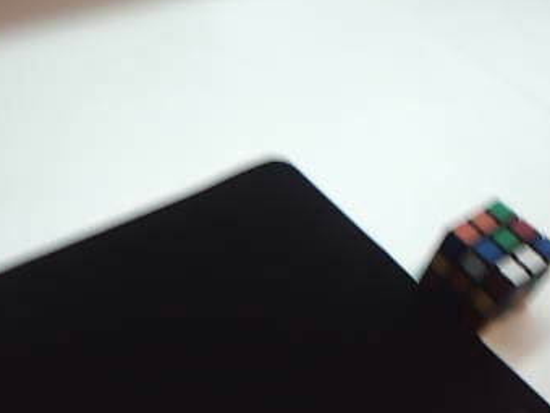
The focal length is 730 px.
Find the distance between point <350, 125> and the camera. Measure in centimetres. Approximately 64cm
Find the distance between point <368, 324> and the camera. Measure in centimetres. Approximately 49cm
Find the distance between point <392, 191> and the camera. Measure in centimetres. Approximately 59cm
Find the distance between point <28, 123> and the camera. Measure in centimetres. Approximately 55cm
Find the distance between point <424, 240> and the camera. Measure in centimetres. Approximately 56cm
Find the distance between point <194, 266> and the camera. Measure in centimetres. Approximately 49cm
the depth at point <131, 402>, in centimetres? Approximately 41cm
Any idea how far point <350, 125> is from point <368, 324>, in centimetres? Approximately 21cm
